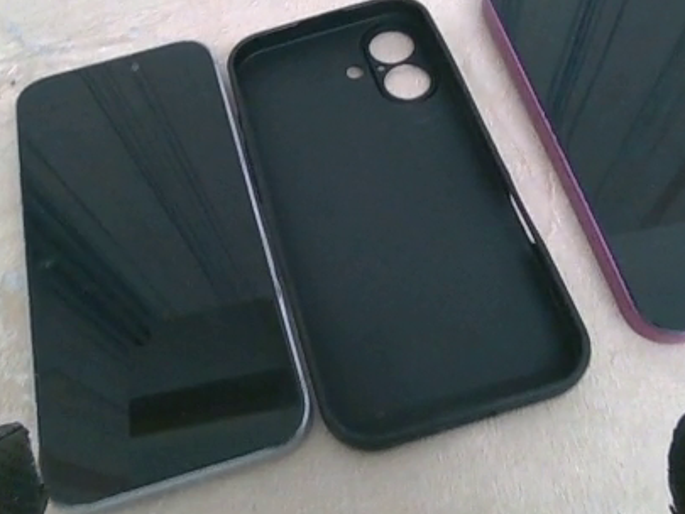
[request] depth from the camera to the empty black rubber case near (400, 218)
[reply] About 0.20 meters
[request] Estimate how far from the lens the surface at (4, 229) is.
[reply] About 0.21 meters
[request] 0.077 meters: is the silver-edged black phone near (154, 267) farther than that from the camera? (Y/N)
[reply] Y
